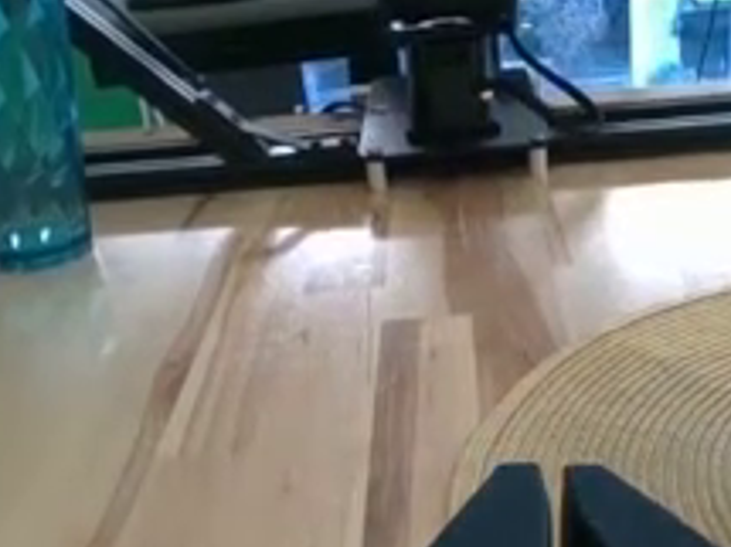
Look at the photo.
Judging by eye, the point at (447, 477) is sixteen inches from the camera.
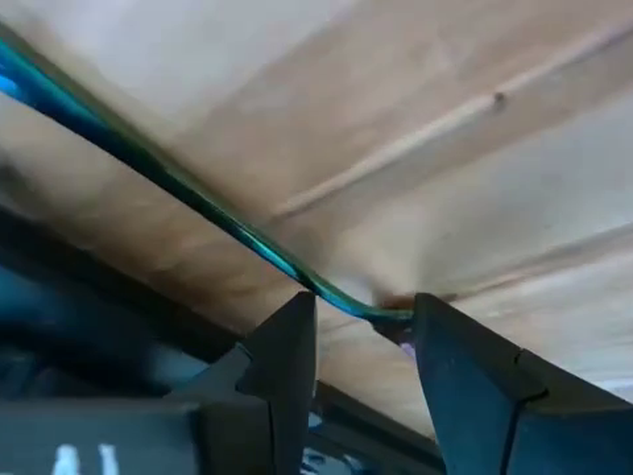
Judging by eye, the point at (256, 169) is four inches from the camera.
